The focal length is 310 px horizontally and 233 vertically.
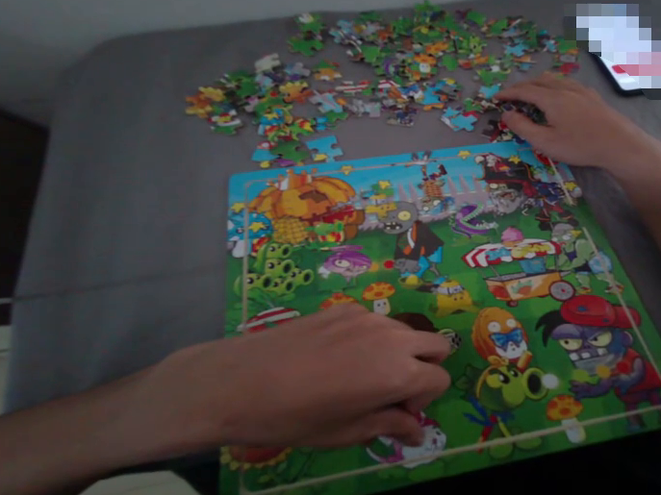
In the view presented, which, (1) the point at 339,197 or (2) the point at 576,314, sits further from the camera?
(1) the point at 339,197

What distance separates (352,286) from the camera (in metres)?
0.248

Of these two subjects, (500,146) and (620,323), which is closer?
(620,323)

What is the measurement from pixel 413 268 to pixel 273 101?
0.823 ft

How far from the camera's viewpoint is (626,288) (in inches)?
7.17

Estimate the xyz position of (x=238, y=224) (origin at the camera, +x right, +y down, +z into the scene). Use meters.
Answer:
(-0.069, -0.027, 0.286)

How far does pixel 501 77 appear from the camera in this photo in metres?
0.254

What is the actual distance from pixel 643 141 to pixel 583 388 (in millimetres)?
229

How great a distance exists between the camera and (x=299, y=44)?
316 mm

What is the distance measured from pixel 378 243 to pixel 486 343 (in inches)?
4.90

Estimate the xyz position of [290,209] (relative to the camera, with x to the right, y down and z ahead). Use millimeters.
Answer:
(-31, -42, 279)

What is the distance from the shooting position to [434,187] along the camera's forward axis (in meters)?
0.250

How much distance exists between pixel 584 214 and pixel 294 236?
0.791 ft

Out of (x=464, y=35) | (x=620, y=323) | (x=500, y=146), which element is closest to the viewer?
(x=620, y=323)

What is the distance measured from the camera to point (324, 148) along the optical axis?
29.1 centimetres

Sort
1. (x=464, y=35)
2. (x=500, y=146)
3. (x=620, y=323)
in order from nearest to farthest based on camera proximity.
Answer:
1. (x=620, y=323)
2. (x=500, y=146)
3. (x=464, y=35)

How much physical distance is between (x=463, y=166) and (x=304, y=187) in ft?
0.465

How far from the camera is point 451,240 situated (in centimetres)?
23.4

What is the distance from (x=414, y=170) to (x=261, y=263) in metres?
0.158

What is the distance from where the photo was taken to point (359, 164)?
27.6 centimetres

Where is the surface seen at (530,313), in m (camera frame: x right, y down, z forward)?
(0.140, 0.067, 0.203)

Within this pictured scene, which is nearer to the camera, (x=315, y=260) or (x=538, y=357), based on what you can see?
(x=538, y=357)

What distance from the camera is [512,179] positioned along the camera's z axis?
0.230m
